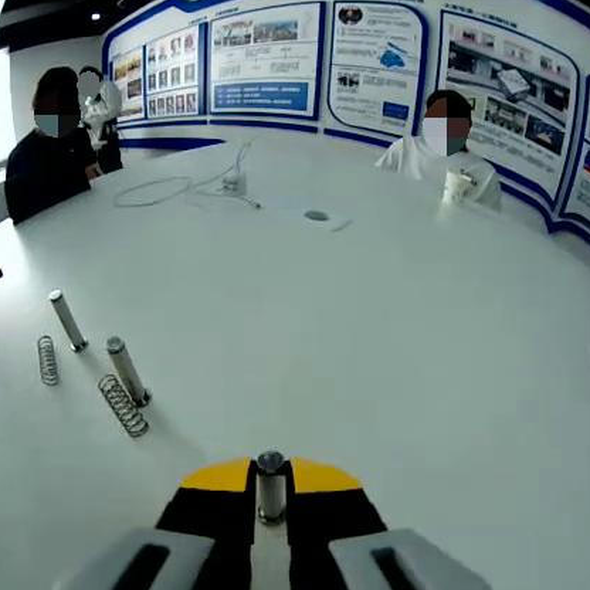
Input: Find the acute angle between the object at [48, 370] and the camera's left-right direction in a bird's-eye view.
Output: about 48 degrees
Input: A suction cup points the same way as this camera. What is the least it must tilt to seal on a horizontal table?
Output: about 54 degrees
